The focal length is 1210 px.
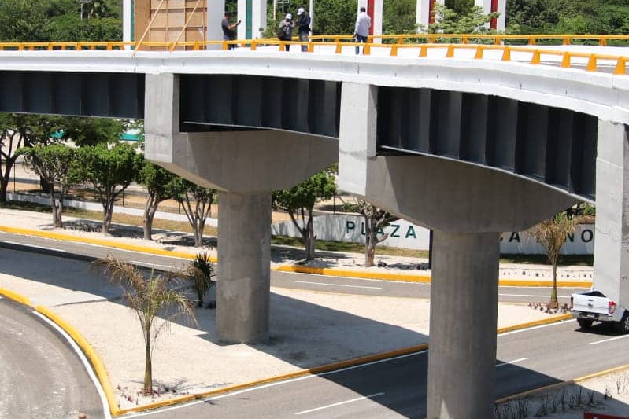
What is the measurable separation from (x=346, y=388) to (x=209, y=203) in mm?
24544

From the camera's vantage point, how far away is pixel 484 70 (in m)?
23.7

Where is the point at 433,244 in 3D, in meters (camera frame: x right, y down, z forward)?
(2.91, 0.85, 29.69)

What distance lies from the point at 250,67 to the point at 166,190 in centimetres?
2424

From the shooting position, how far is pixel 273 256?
177 feet

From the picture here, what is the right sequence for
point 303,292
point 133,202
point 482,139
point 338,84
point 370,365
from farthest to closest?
point 133,202 → point 303,292 → point 370,365 → point 338,84 → point 482,139

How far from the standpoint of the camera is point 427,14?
6038 cm

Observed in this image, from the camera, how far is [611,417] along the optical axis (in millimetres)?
28552

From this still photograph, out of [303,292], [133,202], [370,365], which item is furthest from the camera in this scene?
[133,202]

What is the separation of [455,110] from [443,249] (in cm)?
460

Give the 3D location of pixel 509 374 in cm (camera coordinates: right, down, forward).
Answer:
(564, 477, 3508)

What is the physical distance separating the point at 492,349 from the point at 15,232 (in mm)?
36189

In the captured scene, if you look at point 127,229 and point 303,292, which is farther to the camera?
point 127,229

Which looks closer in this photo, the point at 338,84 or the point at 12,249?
the point at 338,84

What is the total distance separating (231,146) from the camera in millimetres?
36971

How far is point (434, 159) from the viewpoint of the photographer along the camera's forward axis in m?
28.4

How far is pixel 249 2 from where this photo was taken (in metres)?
68.2

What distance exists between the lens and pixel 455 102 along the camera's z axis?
2575 cm

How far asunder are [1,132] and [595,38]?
4787 centimetres

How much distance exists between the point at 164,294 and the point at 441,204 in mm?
8465

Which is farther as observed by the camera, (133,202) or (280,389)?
(133,202)

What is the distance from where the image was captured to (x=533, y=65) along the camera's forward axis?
2273 centimetres

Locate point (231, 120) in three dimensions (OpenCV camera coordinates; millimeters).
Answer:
(-2403, -2587, 35053)
